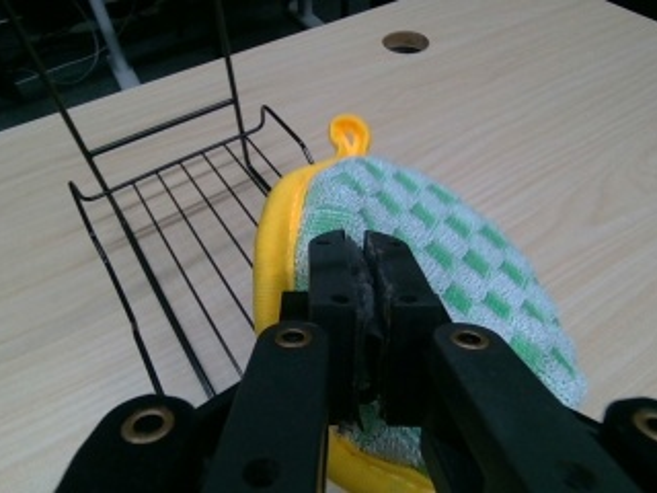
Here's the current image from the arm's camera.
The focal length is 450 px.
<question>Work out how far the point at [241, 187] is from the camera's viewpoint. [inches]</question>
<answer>13.5</answer>
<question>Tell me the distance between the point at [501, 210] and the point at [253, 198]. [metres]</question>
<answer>0.183</answer>
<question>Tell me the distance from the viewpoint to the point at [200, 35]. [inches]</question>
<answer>66.7</answer>
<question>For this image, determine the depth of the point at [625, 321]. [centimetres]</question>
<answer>26.9</answer>
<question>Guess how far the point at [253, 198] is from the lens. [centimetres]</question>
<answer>33.7</answer>
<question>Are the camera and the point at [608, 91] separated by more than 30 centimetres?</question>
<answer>Yes</answer>
